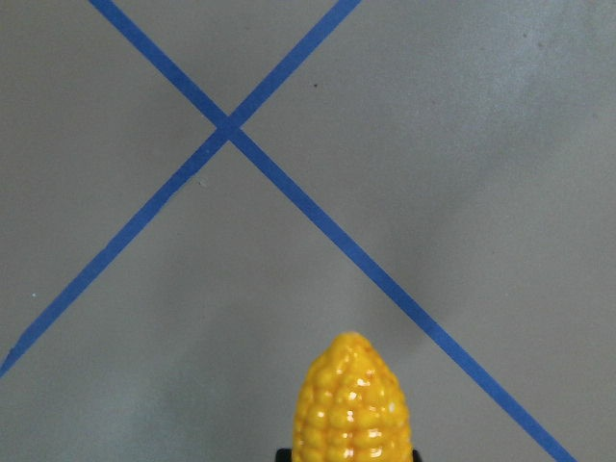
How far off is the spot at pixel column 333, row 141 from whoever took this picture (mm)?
280 millimetres
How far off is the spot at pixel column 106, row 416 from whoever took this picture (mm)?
309 millimetres
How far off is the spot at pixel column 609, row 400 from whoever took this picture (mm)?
297 millimetres
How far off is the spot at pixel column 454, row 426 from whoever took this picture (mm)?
302 millimetres
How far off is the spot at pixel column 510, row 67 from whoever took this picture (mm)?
271 millimetres
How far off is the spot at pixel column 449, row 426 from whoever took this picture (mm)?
302 millimetres
